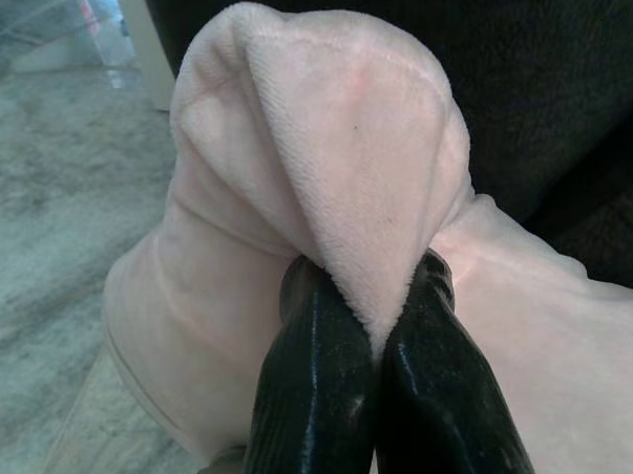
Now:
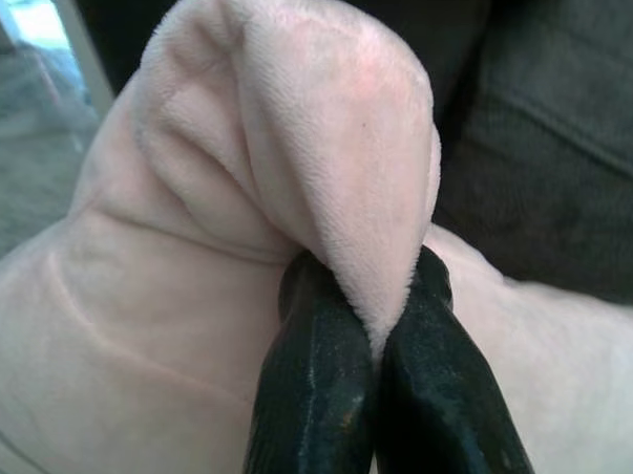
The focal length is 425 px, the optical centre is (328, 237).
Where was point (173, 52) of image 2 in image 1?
moved
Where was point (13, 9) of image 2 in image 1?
out of view
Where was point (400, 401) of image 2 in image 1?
on the gripper
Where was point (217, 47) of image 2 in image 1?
moved
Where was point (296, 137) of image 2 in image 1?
moved
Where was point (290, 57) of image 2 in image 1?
moved
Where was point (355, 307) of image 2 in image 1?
moved
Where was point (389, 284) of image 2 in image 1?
moved
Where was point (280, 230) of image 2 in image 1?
moved
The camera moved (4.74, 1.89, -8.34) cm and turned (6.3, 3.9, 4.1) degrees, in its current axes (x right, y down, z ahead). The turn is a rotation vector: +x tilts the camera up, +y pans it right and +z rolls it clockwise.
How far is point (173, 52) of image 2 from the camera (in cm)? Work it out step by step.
In image 1: it moved, so can't triangulate
Depth by eye: about 7.9 cm
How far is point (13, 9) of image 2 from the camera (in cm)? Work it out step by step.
In image 1: out of view, so can't triangulate
Depth by eye: about 88.0 cm
